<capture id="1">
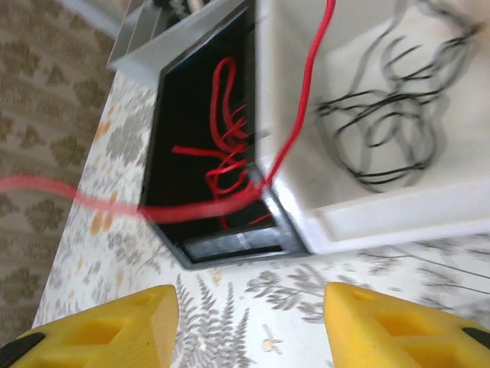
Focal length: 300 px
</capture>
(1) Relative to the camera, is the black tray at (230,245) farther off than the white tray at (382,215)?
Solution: Yes
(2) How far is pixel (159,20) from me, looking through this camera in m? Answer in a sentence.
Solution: The camera is 0.333 meters from pixel (159,20).
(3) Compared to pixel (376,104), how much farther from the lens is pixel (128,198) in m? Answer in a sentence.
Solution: It's 0.215 meters deeper.
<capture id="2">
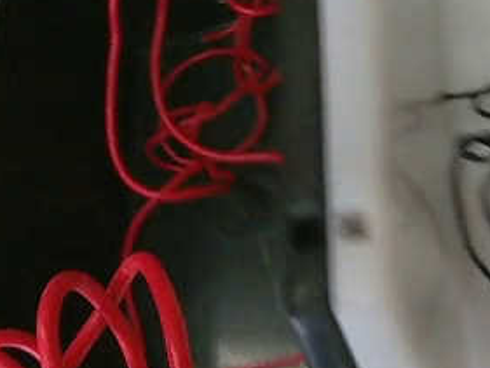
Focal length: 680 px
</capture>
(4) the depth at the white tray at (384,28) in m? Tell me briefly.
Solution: Roughly 0.156 meters.
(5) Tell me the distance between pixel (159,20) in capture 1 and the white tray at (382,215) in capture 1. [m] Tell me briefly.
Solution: Looks like 0.320 meters.
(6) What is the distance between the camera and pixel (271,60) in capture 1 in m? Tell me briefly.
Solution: Around 0.178 meters.
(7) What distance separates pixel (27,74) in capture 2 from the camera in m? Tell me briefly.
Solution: About 0.223 meters from the camera.
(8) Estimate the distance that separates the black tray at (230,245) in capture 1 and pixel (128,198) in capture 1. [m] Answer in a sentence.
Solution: It's about 0.262 meters.
